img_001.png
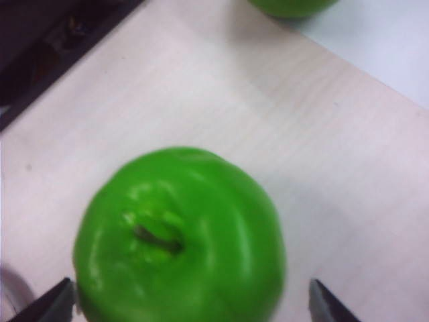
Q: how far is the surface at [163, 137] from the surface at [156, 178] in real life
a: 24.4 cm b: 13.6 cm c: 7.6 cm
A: c
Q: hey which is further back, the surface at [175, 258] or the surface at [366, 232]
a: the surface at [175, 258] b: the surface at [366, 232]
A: b
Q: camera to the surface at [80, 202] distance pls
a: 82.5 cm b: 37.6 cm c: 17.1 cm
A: c
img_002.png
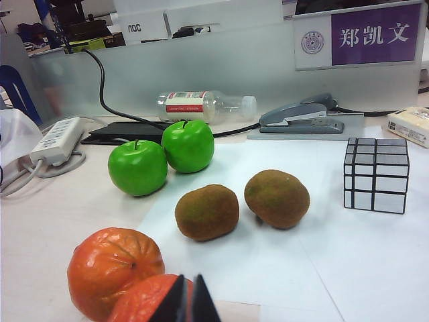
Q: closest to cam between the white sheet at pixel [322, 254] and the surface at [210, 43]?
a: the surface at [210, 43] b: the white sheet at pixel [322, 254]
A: b
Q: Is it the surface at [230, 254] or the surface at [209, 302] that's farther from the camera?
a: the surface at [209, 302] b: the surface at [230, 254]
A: b
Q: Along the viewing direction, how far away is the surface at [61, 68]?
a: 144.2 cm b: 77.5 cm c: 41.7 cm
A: b
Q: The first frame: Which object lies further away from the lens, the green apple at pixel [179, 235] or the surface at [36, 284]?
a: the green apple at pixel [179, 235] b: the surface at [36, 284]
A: b
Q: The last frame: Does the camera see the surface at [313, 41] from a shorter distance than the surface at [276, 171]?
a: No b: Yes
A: a
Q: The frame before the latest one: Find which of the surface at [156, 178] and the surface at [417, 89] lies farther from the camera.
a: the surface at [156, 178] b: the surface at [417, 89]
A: b
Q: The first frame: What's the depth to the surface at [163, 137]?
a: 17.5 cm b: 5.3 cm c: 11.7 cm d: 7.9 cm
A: a
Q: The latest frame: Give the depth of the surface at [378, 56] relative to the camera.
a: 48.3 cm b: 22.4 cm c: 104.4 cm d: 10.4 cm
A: a
